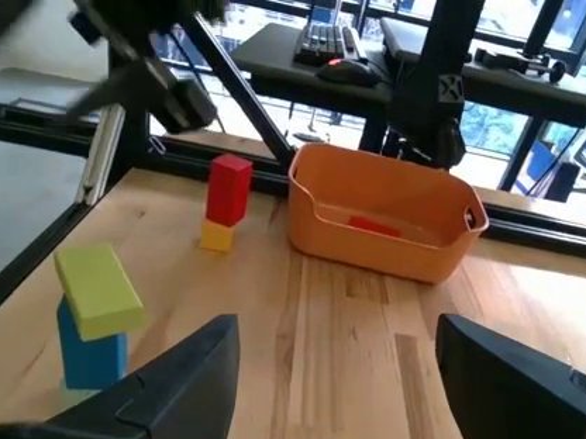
From the camera's view, is it untrue that the blue block @ (96, 359) is not to the right of the red block @ (230, 168)? no
Switching this landscape shot to portrait by rotating it 90 degrees to the right, is the red block @ (230, 168) below or above the lime-green bar? below
Suppose the image were accidentally flipped top-to-bottom. On which side of centre would the lime-green bar then be, right or left? left
In 'the blue block @ (96, 359) is ___ the camera than the red block @ (230, 168)', which phrase, farther from or closer to, would make the sentence wrong? farther from
Ranking the objects by how close they appear to the image's bottom edge, closest first, does the blue block @ (96, 359) rank above the red block @ (230, 168)? yes
Treating the picture as a map oriented with south at the top, which is further south: the lime-green bar or the red block @ (230, 168)? the red block
